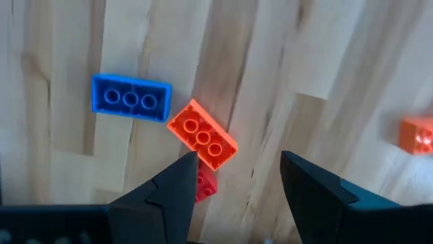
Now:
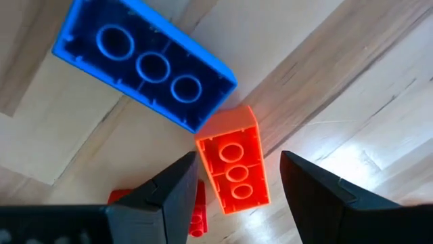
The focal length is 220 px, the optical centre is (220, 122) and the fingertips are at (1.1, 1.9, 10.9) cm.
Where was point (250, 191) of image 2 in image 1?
[220, 147]
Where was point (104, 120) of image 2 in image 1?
[130, 140]
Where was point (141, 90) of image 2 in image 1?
[131, 113]
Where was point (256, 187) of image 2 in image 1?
[222, 143]
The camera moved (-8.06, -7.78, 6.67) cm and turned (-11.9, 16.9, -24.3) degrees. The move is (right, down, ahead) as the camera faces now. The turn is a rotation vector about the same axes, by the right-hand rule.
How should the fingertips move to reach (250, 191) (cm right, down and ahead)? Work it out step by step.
Match in image 1: (220, 147)
Lens distortion: small
Without the rotation = (220, 147) rotated by (11.9, -16.9, 24.3) degrees = (154, 86)
Shift in y = 86 − 191 = -105 px
Pixels from centre = 86 − 122 = -36 px
Depth = (focal length × move down − pixels from centre × move ahead) / shift = (220 × (-7.78) − (-36) × 6.67) / (-105) = (-1711.6 − (-240.12)) / (-105) = -1471.48 / (-105) = 14.0 cm
Right of the camera = (x − centre x) × depth / focal length = (250 − 220) × 14.0 / 220 = 1.9 cm
Down from the camera = (y − centre y) × depth / focal length = (191 − 122) × 14.0 / 220 = 4.4 cm
From the fingertips = (right, down, depth) − fingertips = (1.9, 4.4, 14.0) − (1.1, 1.9, 10.9) = (0.8, 2.5, 3.1) cm
Between the fingers? no
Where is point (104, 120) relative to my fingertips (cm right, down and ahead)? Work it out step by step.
Match in image 1: (130, 140)
Lens distortion: small
Without the rotation = (130, 140) rotated by (11.9, -16.9, 24.3) degrees = (51, 31)
Shift in y = 31 − 120 = -89 px
Pixels from centre = 31 − 122 = -91 px
Depth = (focal length × move down − pixels from centre × move ahead) / shift = (220 × (-7.78) − (-91) × 6.67) / (-89) = (-1711.6 − (-606.97)) / (-89) = -1104.63 / (-89) = 12.4 cm
Right of the camera = (x − centre x) × depth / focal length = (104 − 220) × 12.4 / 220 = -6.5 cm
Down from the camera = (y − centre y) × depth / focal length = (120 − 122) × 12.4 / 220 = -0.1 cm
From the fingertips = (right, down, depth) − fingertips = (-6.5, -0.1, 12.4) − (1.1, 1.9, 10.9) = (-7.6, -2.0, 1.5) cm
Between the fingers? no
